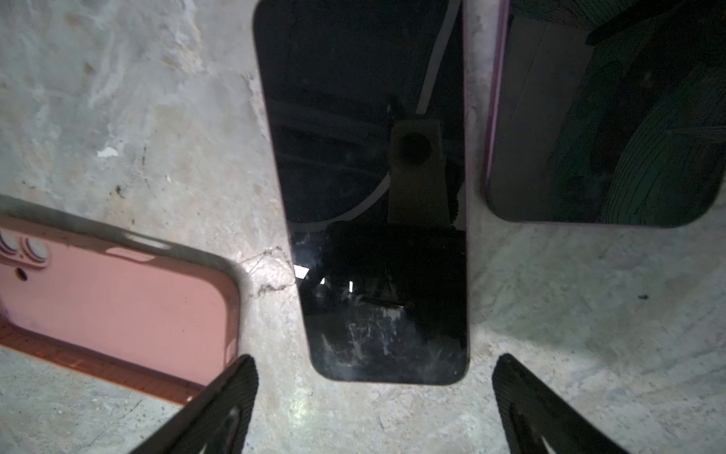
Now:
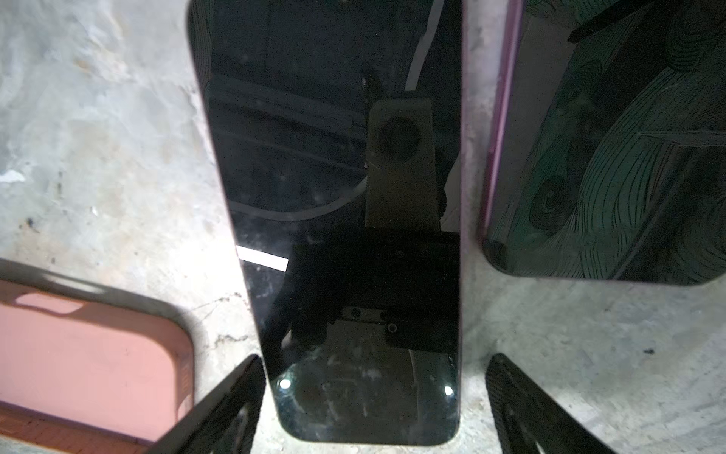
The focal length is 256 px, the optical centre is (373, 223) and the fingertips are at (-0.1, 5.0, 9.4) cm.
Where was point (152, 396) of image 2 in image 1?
[204, 340]
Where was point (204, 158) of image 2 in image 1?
[257, 132]
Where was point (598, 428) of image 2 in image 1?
[601, 374]
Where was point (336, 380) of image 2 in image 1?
[361, 320]
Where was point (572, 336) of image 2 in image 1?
[570, 282]
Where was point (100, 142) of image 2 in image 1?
[177, 121]
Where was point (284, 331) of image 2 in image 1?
[317, 279]
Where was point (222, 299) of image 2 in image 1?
[266, 252]
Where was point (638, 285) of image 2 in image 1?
[628, 230]
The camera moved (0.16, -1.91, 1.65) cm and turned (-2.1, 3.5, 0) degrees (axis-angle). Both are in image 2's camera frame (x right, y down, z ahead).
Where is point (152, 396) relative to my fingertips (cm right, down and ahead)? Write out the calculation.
Same point in image 1: (204, 340)
Lens distortion: small
With the camera's turn undone = (204, 340) rotated by (2.1, -3.5, 0) degrees = (184, 334)
Shift in y = 334 - 396 = -62 px
Pixels from centre = 334 - 223 = 111 px
Depth = (focal length * move down - pixels from centre * move ahead) / shift = (256 * (-1.91) - 111 * 1.65) / (-62) = (-488.96 - 183.15) / (-62) = -672.11 / (-62) = 10.8 cm
Right of the camera ~ -9.4 cm
Down from the camera ~ 6.9 cm
Offset = (right, down, depth) - fingertips = (-9.4, 6.9, 10.8) - (-0.1, 5.0, 9.4) = (-9.3, 1.9, 1.4) cm
Between the fingers? no
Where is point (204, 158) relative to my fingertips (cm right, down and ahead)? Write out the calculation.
Same point in image 1: (257, 132)
Lens distortion: small, but non-square pixels can throw off triangulation
Depth ~ 8.4 cm
Right of the camera = (x - centre x) * depth / focal length = (204 - 373) * 8.4 / 256 = -5.5 cm
Down from the camera = (y - centre y) * depth / focal length = (158 - 223) * 8.4 / 256 = -2.1 cm
Offset = (right, down, depth) - fingertips = (-5.5, -2.1, 8.4) - (-0.1, 5.0, 9.4) = (-5.4, -7.1, -1.0) cm
Between the fingers? no
